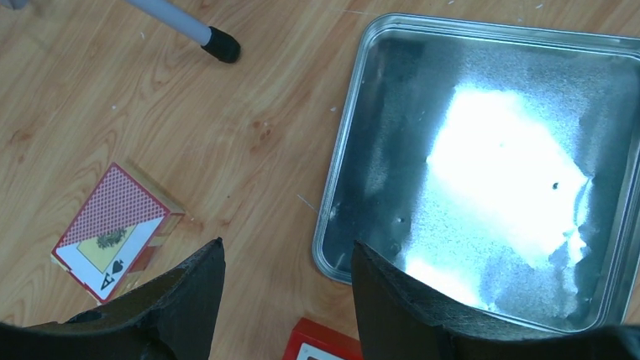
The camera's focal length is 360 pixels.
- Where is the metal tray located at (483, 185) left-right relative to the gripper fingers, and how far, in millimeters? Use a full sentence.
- For the fingers to line up with the metal tray located at (483, 185), the hand should shift 127 millimeters right.
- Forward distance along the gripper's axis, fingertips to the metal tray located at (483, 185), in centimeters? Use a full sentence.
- Depth-wise, along the approach, the metal tray located at (483, 185) lies in front of the fingers by 7.8 centimeters.
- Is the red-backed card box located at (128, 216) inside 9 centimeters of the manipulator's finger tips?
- Nope
